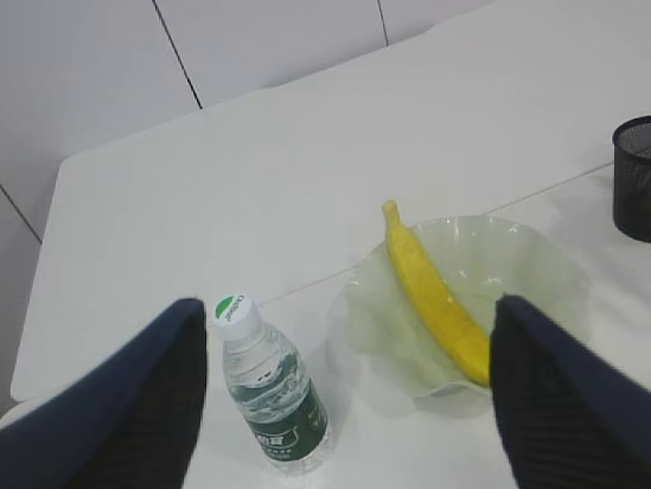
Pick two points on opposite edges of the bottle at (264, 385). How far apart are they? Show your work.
Real size ~ 5.6 cm
Endpoints: (235, 400), (303, 366)
Apparent size = sqrt((303 - 235)**2 + (400 - 366)**2) = 76 px
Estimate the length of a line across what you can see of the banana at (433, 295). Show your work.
Real size ~ 3.7 cm
Endpoints: (415, 309), (446, 287)
Apparent size = sqrt((446 - 415)**2 + (309 - 287)**2) = 38 px
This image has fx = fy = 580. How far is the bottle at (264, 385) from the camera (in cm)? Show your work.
Depth = focal length * real size / apparent size = 580 * 5.6 / 76 = 42.7 cm
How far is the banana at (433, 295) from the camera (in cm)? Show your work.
Depth = focal length * real size / apparent size = 580 * 3.7 / 38 = 56.5 cm
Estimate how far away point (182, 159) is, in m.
0.991
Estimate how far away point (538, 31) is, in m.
1.046
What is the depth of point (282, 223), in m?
0.774
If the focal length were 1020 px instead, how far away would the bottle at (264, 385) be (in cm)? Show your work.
Depth = focal length * real size / apparent size = 1020 * 5.6 / 76 = 75.2 cm
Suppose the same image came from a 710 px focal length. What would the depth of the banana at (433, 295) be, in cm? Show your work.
Depth = focal length * real size / apparent size = 710 * 3.7 / 38 = 69.1 cm
